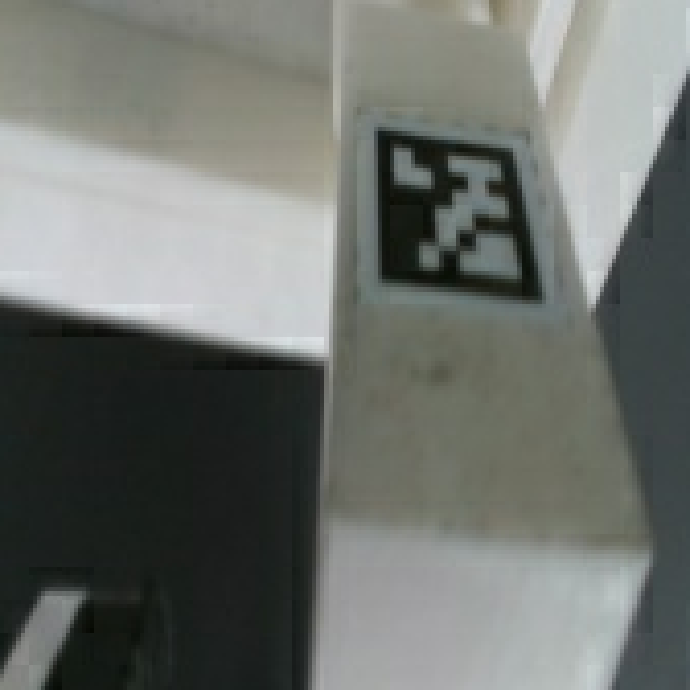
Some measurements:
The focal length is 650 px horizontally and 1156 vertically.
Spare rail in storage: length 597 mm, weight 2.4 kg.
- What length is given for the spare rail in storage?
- 597 mm
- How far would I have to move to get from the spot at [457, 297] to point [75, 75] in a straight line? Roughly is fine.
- 10 centimetres
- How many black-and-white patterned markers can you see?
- Just one
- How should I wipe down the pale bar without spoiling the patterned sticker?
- Wipe gently around the sticker with a soft, slightly damp cloth, and avoid rubbing its edges.
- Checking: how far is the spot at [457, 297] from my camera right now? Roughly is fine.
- 7 centimetres
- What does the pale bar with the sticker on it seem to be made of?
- It looks like painted wood or plastic, though the blur makes it hard to be sure.
